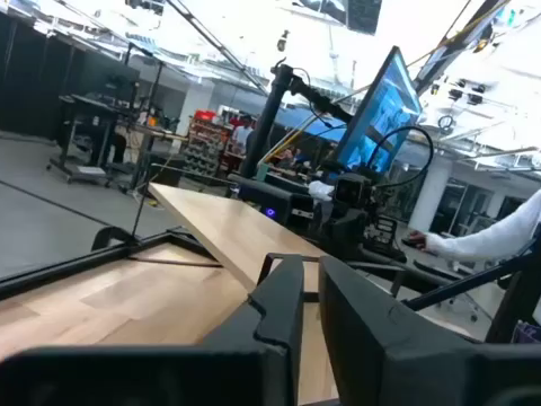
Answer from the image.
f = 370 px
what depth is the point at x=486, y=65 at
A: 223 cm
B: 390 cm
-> B
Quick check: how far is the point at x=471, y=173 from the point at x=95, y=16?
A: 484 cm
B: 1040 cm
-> A
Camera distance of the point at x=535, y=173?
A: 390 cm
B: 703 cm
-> A
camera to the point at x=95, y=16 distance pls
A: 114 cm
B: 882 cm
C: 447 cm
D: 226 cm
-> C
